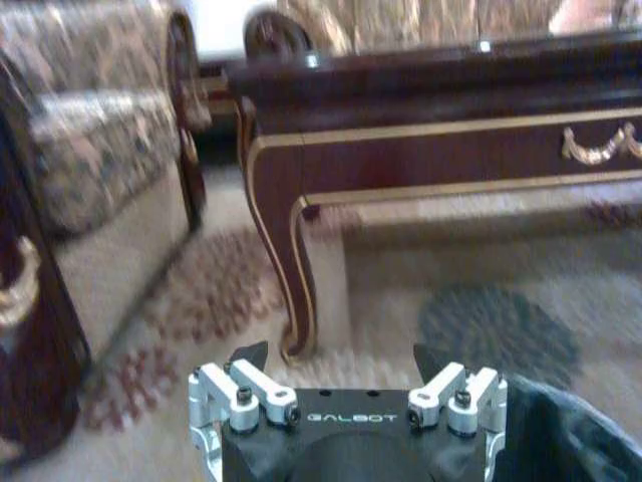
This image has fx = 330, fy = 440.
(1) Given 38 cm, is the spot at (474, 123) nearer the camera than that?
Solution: no
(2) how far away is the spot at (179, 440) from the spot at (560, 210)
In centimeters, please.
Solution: Around 144.7 cm, point to point.
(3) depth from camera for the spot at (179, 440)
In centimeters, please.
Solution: It's about 63.9 cm away.
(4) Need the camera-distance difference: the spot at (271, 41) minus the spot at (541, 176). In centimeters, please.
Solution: Approximately 94.8 cm.
